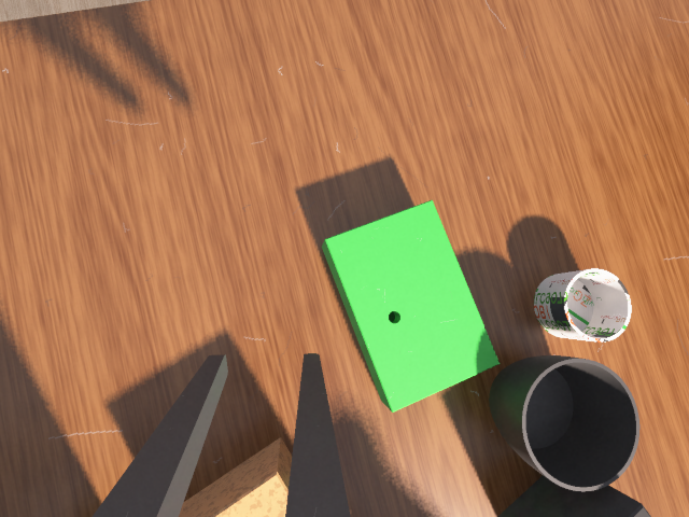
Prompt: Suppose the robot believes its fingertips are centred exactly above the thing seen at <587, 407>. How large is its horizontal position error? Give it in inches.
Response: 5.5 in

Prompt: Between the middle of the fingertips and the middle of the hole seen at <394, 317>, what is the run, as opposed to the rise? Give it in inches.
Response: 2.2 in

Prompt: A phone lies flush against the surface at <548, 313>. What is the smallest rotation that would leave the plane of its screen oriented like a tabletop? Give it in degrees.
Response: 89 deg

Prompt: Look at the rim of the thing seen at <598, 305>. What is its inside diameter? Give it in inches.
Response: 1.3 in

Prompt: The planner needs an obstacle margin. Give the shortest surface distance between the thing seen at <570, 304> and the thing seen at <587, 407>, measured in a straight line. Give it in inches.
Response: 0.5 in

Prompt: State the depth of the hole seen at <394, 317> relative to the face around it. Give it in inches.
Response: 0.4 in

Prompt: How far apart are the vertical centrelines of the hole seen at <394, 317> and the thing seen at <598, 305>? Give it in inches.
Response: 4.2 in

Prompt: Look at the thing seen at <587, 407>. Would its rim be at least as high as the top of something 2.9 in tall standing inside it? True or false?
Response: False

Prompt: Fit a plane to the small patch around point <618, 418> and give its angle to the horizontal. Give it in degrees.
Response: 88 deg

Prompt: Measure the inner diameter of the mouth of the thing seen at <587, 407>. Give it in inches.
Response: 2.1 in

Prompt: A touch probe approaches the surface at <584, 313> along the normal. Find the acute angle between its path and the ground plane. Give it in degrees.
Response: 90 deg

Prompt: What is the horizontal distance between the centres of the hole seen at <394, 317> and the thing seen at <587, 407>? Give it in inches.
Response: 3.6 in

